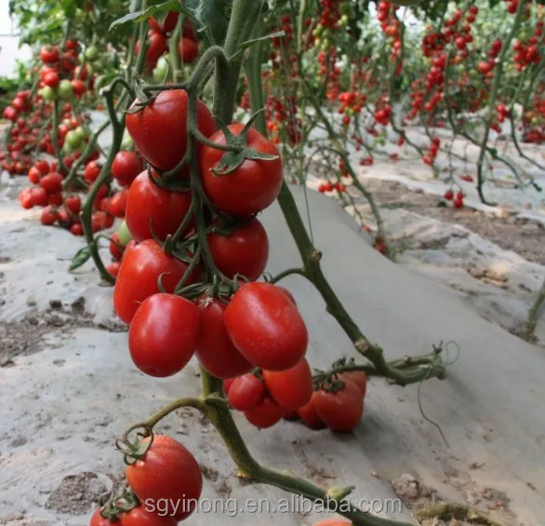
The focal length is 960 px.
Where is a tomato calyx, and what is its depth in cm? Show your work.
Position in the image: (238, 150)
Opposite edges: (219, 175), (261, 110)
Apparent size = sqrt((261 - 219)^2 + (175 - 110)^2) = 77 px
Actual size ≈ 4.3 cm
Distance = focal length * actual size / apparent size = 960 * 4.3 / 77 = 53.6 cm
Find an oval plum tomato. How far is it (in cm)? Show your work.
Position in the image: (244, 178)
Opposite edges: (210, 137), (266, 207)
Apparent size = sqrt((266 - 210)^2 + (207 - 137)^2) = 90 px
Actual size ≈ 5.0 cm
Distance = focal length * actual size / apparent size = 960 * 5.0 / 90 = 53.3 cm
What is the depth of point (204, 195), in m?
0.546
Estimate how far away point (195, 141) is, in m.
0.541
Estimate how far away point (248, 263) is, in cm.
56.9
